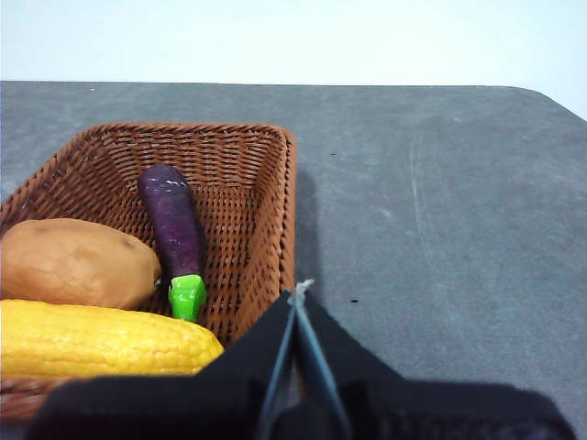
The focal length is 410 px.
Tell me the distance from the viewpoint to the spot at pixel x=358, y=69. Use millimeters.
711 mm
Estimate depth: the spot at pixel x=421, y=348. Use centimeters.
26.2 cm
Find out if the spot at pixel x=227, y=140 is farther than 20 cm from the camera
yes
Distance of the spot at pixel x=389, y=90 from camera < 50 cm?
no
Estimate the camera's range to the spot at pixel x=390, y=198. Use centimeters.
41.2 cm
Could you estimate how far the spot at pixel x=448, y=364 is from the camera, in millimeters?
253 mm
